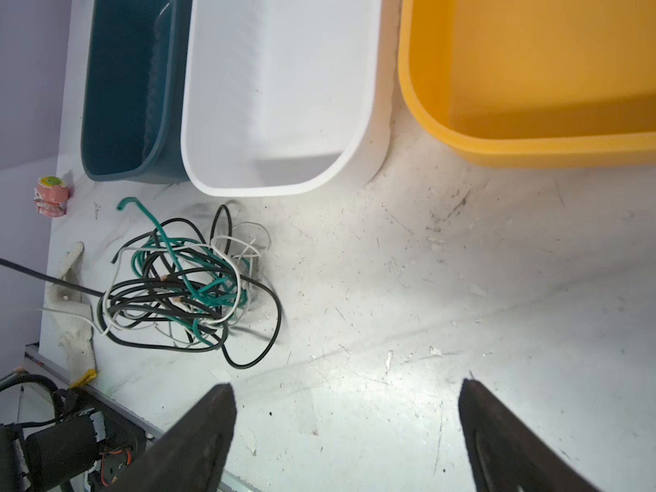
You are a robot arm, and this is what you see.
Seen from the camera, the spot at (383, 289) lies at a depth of 0.20 m.
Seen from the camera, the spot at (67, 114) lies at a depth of 0.52 m.
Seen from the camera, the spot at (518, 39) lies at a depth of 0.16 m.
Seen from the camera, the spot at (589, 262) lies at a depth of 0.14 m.
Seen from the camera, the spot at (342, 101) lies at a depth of 0.22 m.
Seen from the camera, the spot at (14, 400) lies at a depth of 0.56 m.
